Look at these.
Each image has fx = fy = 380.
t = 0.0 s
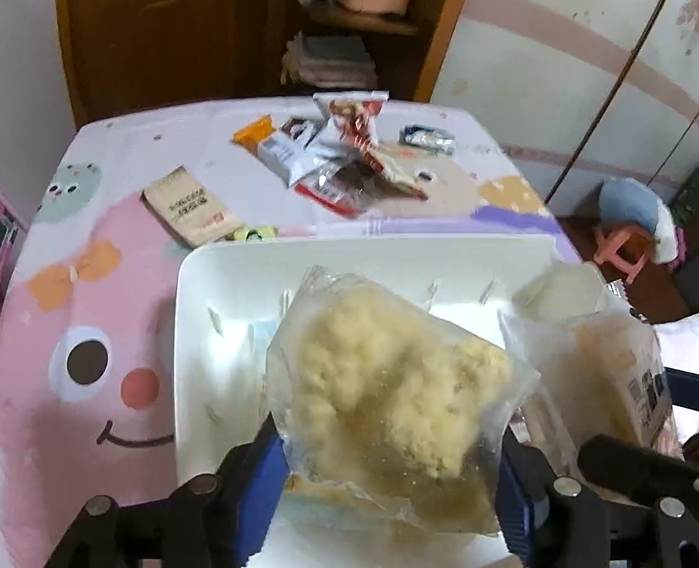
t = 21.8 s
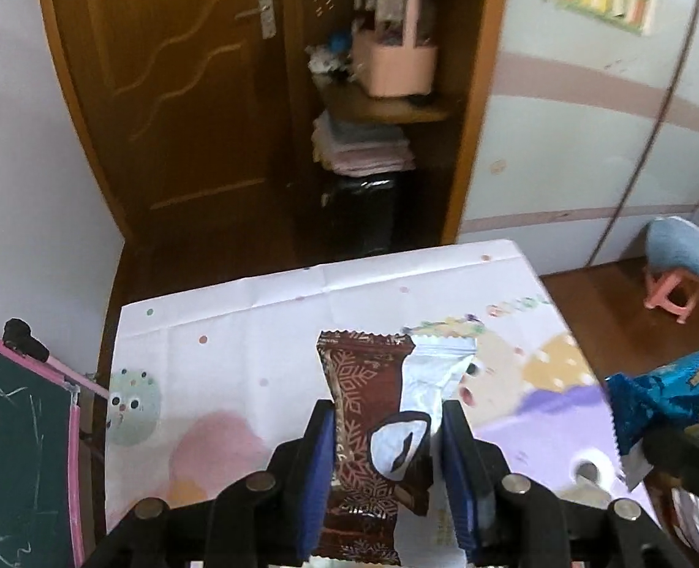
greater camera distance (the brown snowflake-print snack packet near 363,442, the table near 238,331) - The table
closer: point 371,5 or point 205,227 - Point 371,5
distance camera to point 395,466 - 10.5 cm
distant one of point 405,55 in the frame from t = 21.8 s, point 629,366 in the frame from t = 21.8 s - Point 629,366 in the frame from t = 21.8 s
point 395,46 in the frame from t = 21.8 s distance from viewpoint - 79.9 cm
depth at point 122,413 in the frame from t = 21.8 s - 41.5 cm
